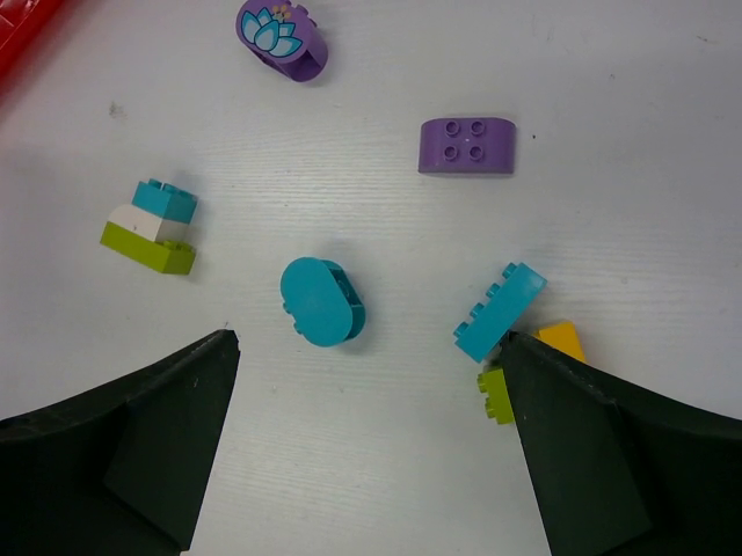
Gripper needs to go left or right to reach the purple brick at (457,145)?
The answer is right.

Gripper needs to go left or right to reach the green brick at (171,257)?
The answer is left.

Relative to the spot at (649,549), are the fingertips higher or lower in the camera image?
The fingertips are higher in the camera image.

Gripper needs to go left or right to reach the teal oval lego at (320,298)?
The answer is left.

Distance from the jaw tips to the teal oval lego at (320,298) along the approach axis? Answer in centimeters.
Estimated 10.3 centimeters.

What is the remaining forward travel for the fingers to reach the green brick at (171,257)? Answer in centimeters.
Estimated 14.8 centimeters.

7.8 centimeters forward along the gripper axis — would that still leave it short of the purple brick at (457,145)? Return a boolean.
true

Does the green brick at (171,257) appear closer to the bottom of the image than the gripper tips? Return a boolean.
False.

